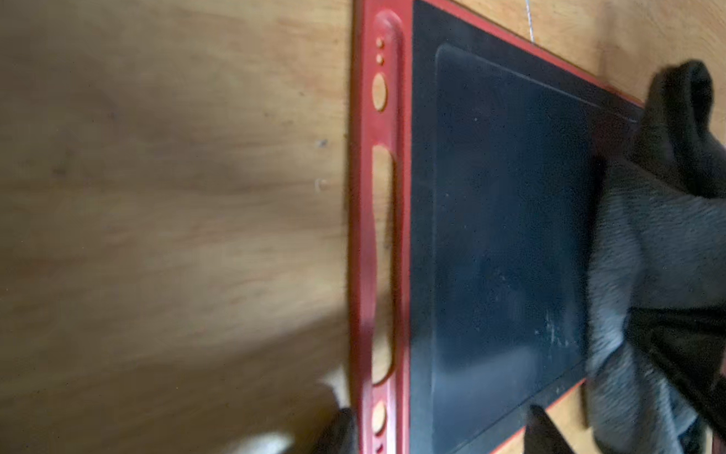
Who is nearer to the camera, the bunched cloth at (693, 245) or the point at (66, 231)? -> The point at (66, 231)
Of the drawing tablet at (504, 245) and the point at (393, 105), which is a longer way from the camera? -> The drawing tablet at (504, 245)
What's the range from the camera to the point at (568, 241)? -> 0.160 meters
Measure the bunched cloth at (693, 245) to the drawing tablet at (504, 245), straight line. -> 0.082 meters
